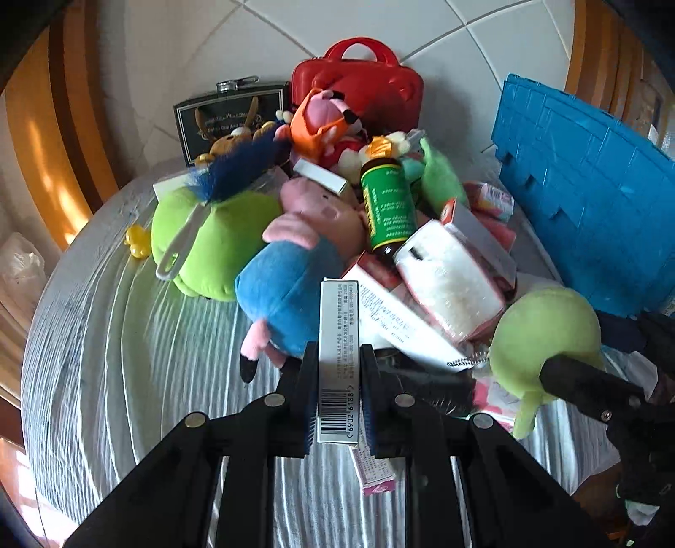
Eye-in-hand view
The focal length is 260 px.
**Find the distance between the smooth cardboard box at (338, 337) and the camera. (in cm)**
Depth: 11.5 centimeters.

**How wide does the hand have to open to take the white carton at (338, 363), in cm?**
roughly 1.8 centimeters

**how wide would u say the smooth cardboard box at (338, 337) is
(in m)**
I'd say 0.018 meters.

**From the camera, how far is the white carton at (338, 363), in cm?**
It's 11.0 centimeters away.

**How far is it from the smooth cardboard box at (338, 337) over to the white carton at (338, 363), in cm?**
Around 1.1 centimeters, point to point.

